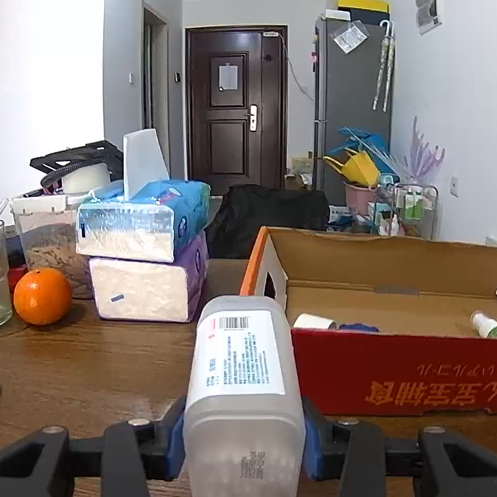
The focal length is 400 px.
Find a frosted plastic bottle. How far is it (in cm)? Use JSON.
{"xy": [242, 426], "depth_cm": 11.3}
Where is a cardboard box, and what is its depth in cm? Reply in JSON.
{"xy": [419, 290], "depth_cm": 45.4}
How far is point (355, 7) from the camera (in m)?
2.316
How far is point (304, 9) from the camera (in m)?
3.565
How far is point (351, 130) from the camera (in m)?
2.407
